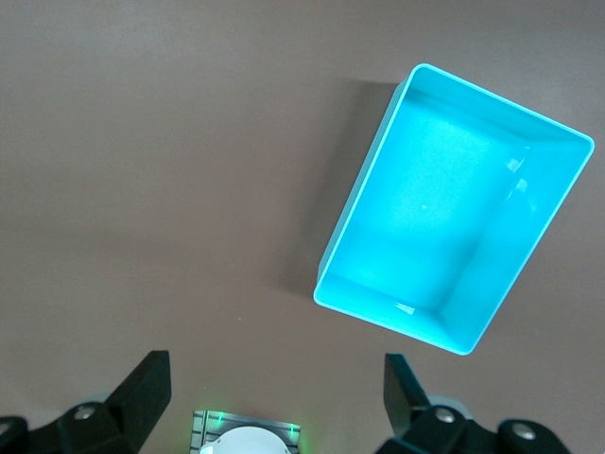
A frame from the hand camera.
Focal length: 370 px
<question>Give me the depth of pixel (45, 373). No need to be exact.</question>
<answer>The depth is 64 centimeters.</answer>
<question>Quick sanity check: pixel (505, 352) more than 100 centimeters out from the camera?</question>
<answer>Nope</answer>
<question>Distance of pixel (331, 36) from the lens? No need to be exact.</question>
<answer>49 centimeters.</answer>
